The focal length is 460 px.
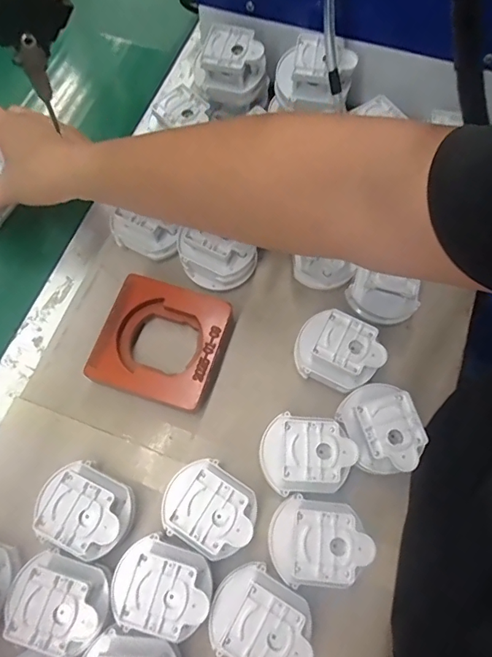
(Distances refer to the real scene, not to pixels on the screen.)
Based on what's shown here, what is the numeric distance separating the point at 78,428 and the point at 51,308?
0.385 ft

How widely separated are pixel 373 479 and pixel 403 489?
0.077 feet

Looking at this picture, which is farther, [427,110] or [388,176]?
[427,110]

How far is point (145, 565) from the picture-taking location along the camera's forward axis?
0.31 metres

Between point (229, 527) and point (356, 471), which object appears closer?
point (229, 527)

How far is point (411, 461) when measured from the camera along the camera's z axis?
33.8 centimetres

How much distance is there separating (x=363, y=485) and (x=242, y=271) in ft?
0.68

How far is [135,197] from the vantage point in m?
0.36

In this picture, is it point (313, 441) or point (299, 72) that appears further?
point (299, 72)

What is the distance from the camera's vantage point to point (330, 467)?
0.34 metres

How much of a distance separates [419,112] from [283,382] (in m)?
0.30

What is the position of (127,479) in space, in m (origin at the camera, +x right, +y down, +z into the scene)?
(-0.097, 0.124, 0.375)

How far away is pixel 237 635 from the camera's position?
297 mm

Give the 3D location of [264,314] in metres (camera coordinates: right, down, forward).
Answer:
(0.017, -0.014, 0.434)

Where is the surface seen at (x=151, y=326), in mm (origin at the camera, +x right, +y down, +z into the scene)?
(-86, -1, 418)

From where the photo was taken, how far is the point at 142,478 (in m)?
0.38

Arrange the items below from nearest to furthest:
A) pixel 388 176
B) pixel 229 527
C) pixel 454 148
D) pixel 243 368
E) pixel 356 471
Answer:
pixel 454 148, pixel 388 176, pixel 229 527, pixel 356 471, pixel 243 368

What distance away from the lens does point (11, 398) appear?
1.303 feet

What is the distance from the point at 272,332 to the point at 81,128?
36.8cm

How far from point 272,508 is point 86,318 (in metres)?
0.24

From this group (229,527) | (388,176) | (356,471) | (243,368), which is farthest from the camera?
(243,368)

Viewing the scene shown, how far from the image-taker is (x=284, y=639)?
300mm

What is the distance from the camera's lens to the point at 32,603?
11.89 inches
